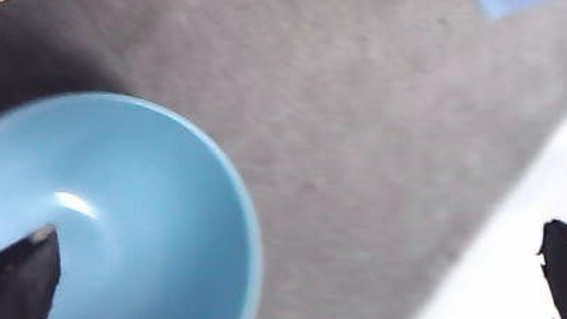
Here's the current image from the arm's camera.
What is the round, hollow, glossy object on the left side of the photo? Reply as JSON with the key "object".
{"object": "bowl"}
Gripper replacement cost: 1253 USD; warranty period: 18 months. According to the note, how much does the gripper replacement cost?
The gripper replacement costs 1253 USD.
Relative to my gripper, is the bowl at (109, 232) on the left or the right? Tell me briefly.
Confirmed: left.
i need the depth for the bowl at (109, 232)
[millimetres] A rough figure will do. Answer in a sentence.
It's roughly 266 millimetres from the lens.
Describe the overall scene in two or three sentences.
A light blue bowl sits at the left on a grayish-brown surface, with dark gripper tips showing at the lower left and right edges. A white area fills the lower right corner, and a bit of something blue peeks in at the top right. The picture is somewhat blurry.
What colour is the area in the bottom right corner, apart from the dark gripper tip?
The area in the bottom right corner is white.
